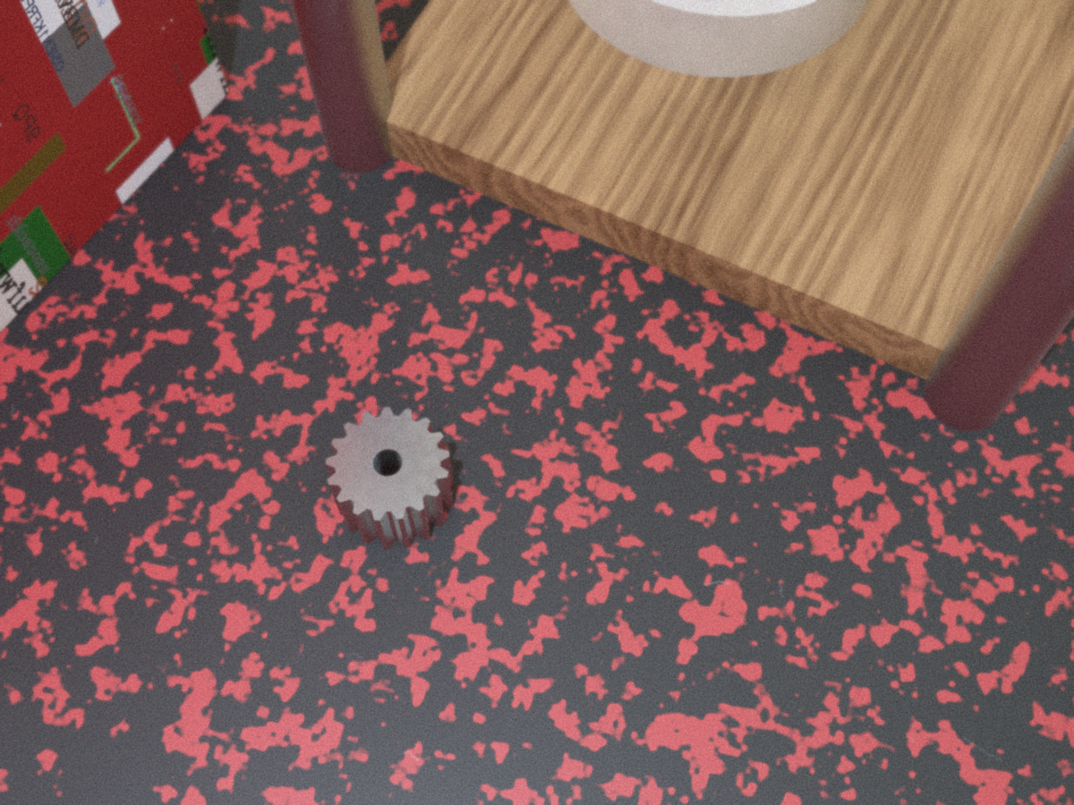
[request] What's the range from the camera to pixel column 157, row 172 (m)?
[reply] about 0.368 m
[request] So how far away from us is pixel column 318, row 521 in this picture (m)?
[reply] about 0.321 m
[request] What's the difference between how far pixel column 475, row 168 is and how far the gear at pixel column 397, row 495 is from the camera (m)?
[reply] about 0.052 m
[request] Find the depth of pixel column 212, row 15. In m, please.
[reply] about 0.393 m
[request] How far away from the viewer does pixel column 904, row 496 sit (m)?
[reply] about 0.323 m
